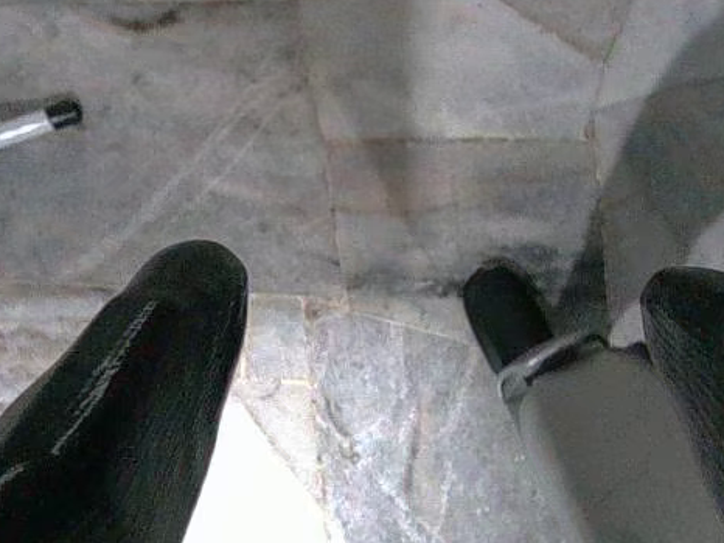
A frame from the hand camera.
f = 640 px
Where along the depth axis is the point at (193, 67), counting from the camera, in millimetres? 675mm or so.
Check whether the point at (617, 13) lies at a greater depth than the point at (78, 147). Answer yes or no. no
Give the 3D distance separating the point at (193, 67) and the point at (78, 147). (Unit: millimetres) Just about 156mm.
